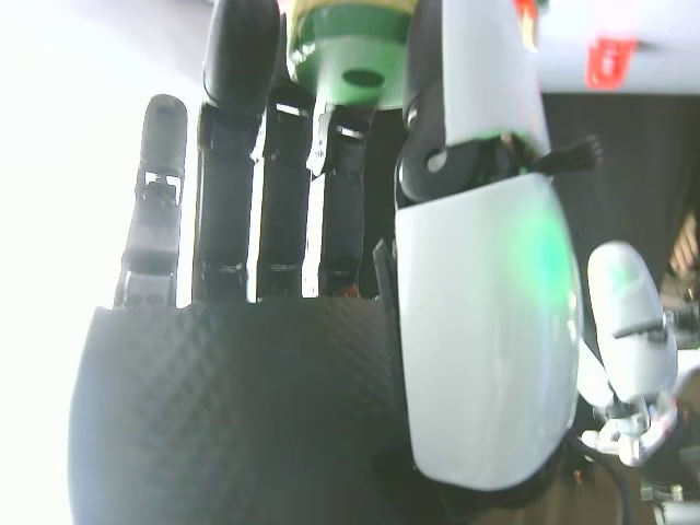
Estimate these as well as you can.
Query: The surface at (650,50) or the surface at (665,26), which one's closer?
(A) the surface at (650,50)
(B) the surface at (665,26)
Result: (B) the surface at (665,26)
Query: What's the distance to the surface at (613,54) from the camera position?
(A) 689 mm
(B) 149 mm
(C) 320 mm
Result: (C) 320 mm
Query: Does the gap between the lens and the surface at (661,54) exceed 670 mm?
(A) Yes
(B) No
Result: (B) No
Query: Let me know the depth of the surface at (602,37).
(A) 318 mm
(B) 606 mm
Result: (A) 318 mm
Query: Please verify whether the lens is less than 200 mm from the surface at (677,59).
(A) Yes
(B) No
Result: (B) No
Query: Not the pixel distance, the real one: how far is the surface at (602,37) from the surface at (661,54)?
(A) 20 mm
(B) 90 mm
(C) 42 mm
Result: (B) 90 mm
